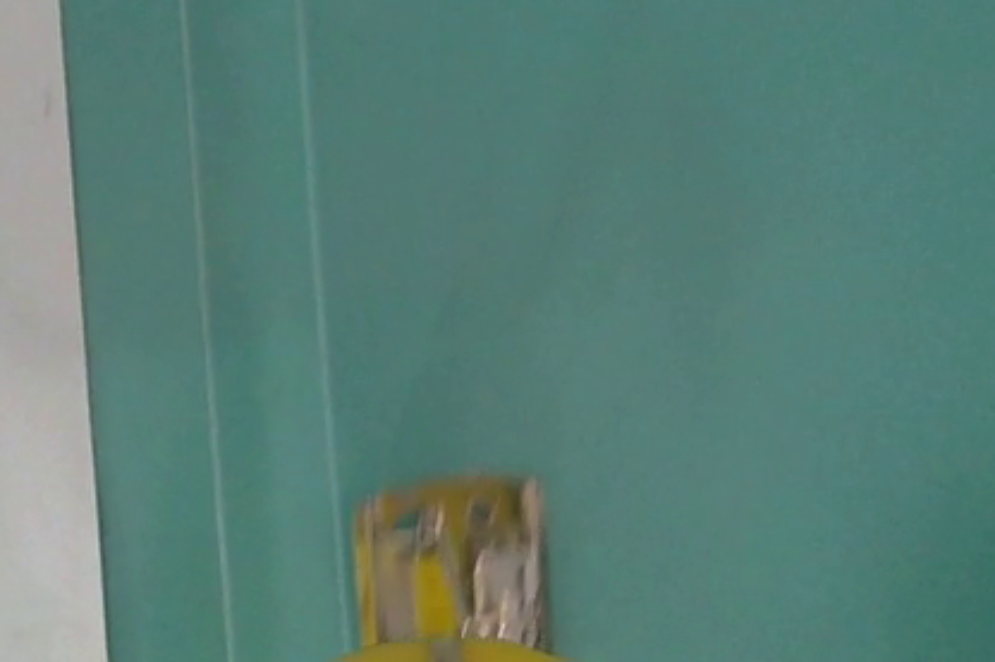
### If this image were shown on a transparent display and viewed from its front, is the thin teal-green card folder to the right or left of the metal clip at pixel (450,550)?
Right

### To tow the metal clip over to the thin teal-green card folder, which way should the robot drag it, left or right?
Right

